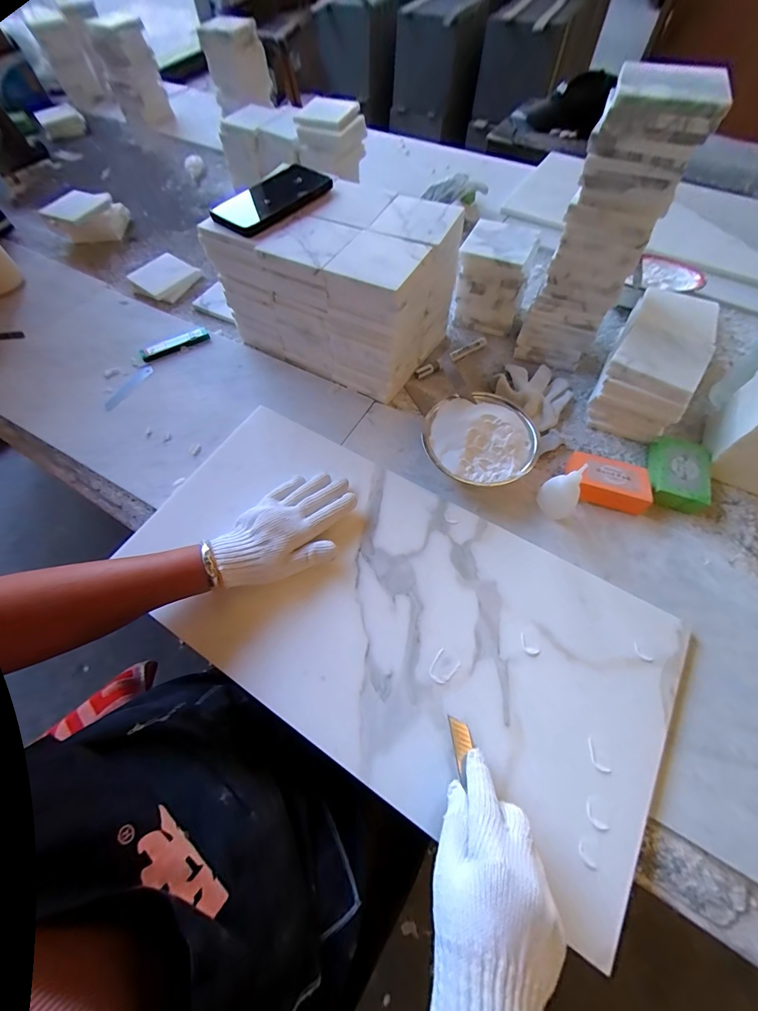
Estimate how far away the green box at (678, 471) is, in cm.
48.2
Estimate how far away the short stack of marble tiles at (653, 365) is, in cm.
53.1
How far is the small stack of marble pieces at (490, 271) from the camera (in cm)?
61.8
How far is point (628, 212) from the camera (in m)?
0.441
